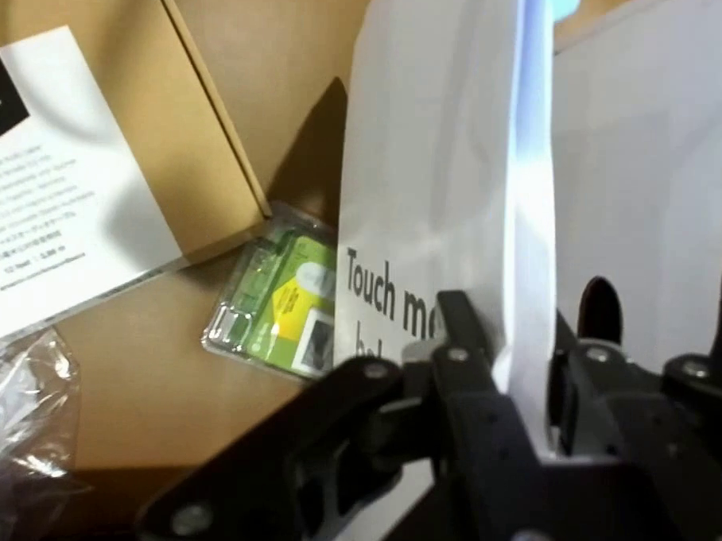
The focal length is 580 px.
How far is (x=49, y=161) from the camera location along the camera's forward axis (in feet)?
1.00

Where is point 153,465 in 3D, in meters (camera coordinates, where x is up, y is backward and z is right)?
(-0.118, -0.358, -0.124)

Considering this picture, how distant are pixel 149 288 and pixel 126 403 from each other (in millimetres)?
69

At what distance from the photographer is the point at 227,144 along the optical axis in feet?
1.05

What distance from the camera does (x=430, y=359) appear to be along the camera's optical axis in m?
0.13

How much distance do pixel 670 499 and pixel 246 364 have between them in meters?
0.32

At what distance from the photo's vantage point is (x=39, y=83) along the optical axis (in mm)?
303

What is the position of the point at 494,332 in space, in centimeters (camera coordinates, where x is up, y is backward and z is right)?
(-1.5, -14.1, 3.3)

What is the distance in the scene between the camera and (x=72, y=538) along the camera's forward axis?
348 millimetres

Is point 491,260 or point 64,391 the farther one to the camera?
point 64,391

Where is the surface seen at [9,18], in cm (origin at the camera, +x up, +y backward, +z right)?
(12.4, -29.9, -17.3)

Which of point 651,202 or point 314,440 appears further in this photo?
point 651,202

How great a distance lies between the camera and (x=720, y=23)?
164 millimetres

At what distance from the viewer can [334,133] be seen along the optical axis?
15.52 inches

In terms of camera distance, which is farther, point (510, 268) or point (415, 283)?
point (415, 283)

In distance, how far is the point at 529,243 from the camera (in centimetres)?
14.0

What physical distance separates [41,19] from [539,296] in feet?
0.95

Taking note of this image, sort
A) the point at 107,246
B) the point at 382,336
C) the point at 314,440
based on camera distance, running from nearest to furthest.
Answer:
the point at 314,440, the point at 382,336, the point at 107,246

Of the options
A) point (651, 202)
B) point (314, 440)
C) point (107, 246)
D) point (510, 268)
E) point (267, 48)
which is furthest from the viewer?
point (267, 48)

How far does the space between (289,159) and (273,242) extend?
6.5cm

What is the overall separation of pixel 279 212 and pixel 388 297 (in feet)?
0.55

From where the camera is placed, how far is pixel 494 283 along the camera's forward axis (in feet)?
0.47

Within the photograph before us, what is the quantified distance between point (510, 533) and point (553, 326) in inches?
3.00
